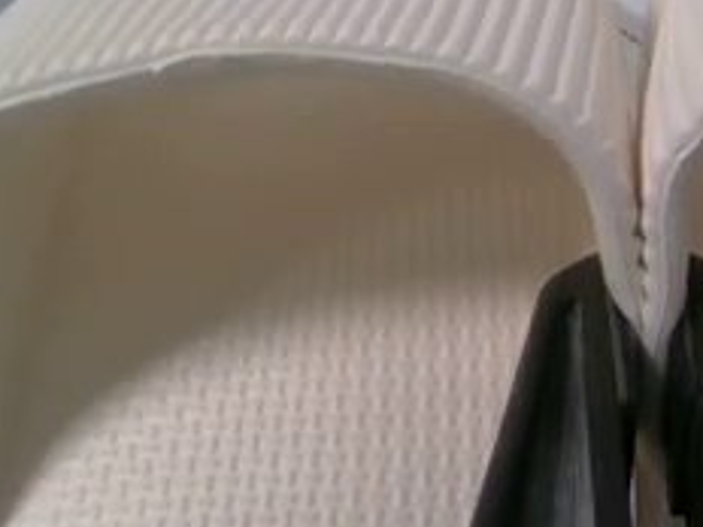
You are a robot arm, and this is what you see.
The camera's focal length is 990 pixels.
What is the distance between the camera and the slippers located at [307, 252]?
A. 230 mm
B. 505 mm
A. 230 mm
What is the distance between the camera and the spot at pixel [49, 271]?
A. 319 mm
B. 225 mm
B. 225 mm
What is the distance between the camera and the spot at pixel [204, 180]?
A. 508 mm
B. 760 mm
C. 339 mm
D. 227 mm
D. 227 mm
What is the distance between the camera and the spot at pixel [134, 298]?
A. 33 mm
B. 119 mm
C. 63 mm
D. 226 mm
D. 226 mm
